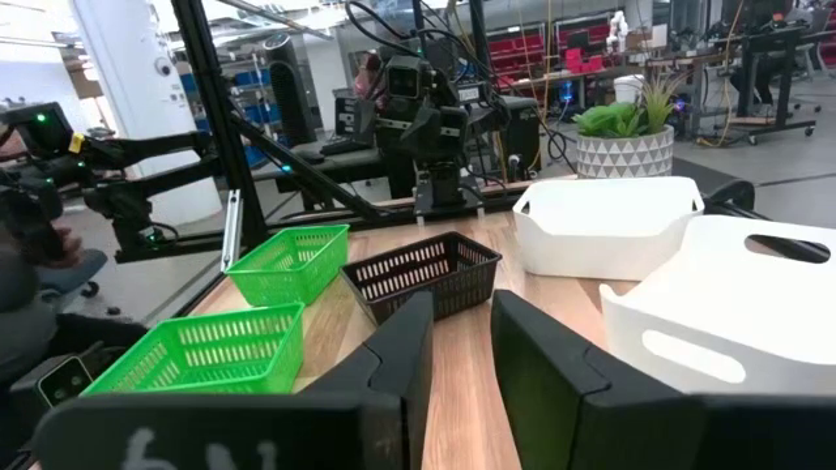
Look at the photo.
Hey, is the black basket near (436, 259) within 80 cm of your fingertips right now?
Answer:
Yes.
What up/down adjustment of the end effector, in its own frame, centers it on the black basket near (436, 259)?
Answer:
16.6 cm down.
